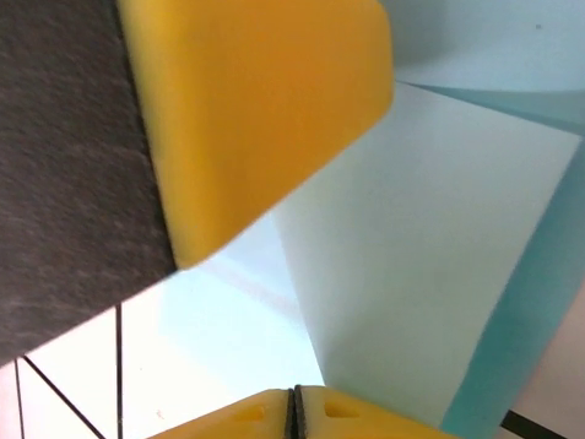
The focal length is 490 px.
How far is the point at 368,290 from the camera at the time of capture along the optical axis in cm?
9.8

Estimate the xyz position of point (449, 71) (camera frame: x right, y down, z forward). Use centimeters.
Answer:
(2.6, -2.4, 8.1)

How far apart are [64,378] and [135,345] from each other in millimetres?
72

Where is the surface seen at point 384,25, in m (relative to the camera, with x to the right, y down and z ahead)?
(0.012, -0.026, 0.065)

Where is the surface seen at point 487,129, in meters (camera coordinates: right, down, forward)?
(0.031, -0.014, 0.078)

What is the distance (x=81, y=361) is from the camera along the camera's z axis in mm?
194

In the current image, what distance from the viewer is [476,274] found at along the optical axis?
83 mm

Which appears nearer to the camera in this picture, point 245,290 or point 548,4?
point 548,4

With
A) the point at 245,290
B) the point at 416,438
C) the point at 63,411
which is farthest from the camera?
the point at 63,411

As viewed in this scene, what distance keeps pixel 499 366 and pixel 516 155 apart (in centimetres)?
3.6

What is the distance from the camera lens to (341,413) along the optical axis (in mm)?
79

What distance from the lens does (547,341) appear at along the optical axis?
3.06 inches

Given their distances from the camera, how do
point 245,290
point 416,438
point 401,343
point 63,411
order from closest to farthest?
point 416,438 < point 401,343 < point 245,290 < point 63,411

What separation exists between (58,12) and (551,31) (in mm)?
65

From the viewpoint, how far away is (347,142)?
0.063 m

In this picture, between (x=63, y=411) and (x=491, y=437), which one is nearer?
(x=491, y=437)

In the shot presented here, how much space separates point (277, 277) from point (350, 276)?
0.81 inches

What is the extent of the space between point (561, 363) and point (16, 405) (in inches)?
11.09

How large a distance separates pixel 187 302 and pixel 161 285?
0.012m

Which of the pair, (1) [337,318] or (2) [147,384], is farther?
(2) [147,384]

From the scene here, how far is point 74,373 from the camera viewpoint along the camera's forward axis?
0.664ft

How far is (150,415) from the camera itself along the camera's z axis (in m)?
0.165

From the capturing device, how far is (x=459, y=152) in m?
0.082
